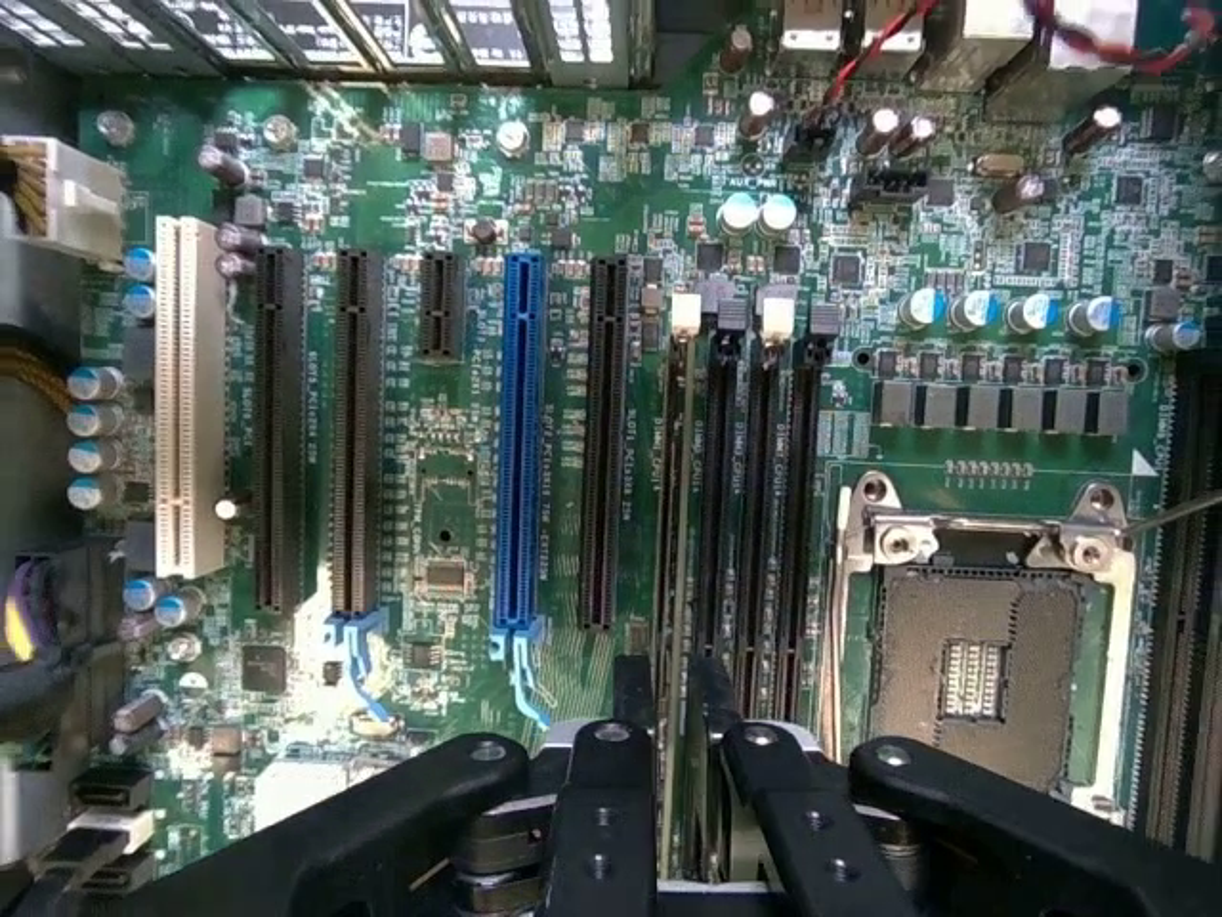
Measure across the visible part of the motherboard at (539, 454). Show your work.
Real size ≈ 26.4 cm
Endpoints: (113, 461), (1168, 445)
Size in the image = √((1168 − 113)² + (461 − 445)²) = 1055 px
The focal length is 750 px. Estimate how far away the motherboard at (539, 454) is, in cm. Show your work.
Depth = focal length × real size ÷ size in the image = 750 × 26.4 ÷ 1055 = 18.8 cm
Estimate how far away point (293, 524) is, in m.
0.19
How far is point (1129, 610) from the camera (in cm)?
18.6
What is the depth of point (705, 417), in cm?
18.4
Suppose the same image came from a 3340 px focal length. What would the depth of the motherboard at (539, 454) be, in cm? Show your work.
Depth = focal length × real size ÷ size in the image = 3340 × 26.4 ÷ 1055 = 83.6 cm
